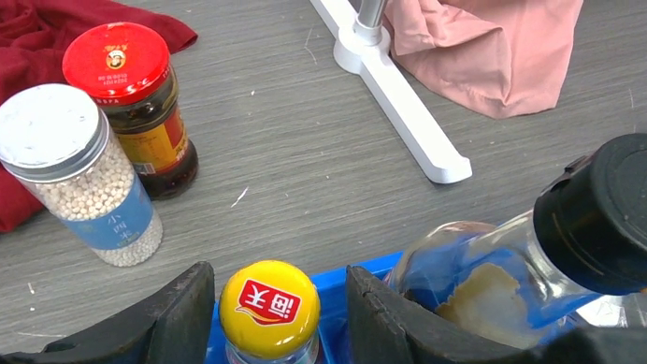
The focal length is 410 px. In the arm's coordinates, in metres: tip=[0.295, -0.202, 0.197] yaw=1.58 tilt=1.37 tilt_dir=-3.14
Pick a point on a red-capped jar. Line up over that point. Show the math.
Red-capped jar: at (115, 65)
Where the gripper would land: (278, 275)
Error right in the image ≈ -0.101 m
Error up in the image ≈ 0.151 m
Image right, in the arm's axes = (cos(yaw), sin(yaw)) = (cos(1.58), sin(1.58)) = (-0.009, 1.000)
Image up, in the arm's axes = (-sin(yaw), cos(yaw)) = (-1.000, -0.009)
Move = error right · image right + error up · image up = -0.101 · (-0.009, 1.000) + 0.151 · (-1.000, -0.009) = (-0.150, -0.102) m
New position = tip + move = (0.295, -0.202) + (-0.150, -0.102) = (0.145, -0.304) m
Length of the move = √((-0.150)² + (-0.102)²) = 0.181 m
Lined up before moving (within 0.02 m)? 0.181 ≥ 0.02, so no
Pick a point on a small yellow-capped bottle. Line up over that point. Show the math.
Small yellow-capped bottle: at (269, 306)
Where the gripper would land: (278, 275)
Error right in the image ≈ -0.003 m
Error up in the image ≈ -0.016 m
Image right, in the arm's axes = (cos(yaw), sin(yaw)) = (cos(1.58), sin(1.58)) = (-0.009, 1.000)
Image up, in the arm's axes = (-sin(yaw), cos(yaw)) = (-1.000, -0.009)
Move = error right · image right + error up · image up = -0.003 · (-0.009, 1.000) + (-0.016) · (-1.000, -0.009) = (0.016, -0.003) m
New position = tip + move = (0.295, -0.202) + (0.016, -0.003) = (0.311, -0.205) m
Length of the move = √(0.016² + (-0.003)²) = 0.016 m
Lined up before moving (within 0.02 m)? 0.016 < 0.02, so yes
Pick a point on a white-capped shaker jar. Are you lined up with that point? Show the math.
White-capped shaker jar: at (55, 145)
Where the gripper would land: (278, 275)
Error right in the image ≈ -0.115 m
Error up in the image ≈ 0.080 m
Image right, in the arm's axes = (cos(yaw), sin(yaw)) = (cos(1.58), sin(1.58)) = (-0.009, 1.000)
Image up, in the arm's axes = (-sin(yaw), cos(yaw)) = (-1.000, -0.009)
Move = error right · image right + error up · image up = -0.115 · (-0.009, 1.000) + 0.080 · (-1.000, -0.009) = (-0.079, -0.116) m
New position = tip + move = (0.295, -0.202) + (-0.079, -0.116) = (0.216, -0.318) m
Length of the move = √((-0.079)² + (-0.116)²) = 0.140 m
Lined up (within 0.02 m)? 0.140 ≥ 0.02, so no
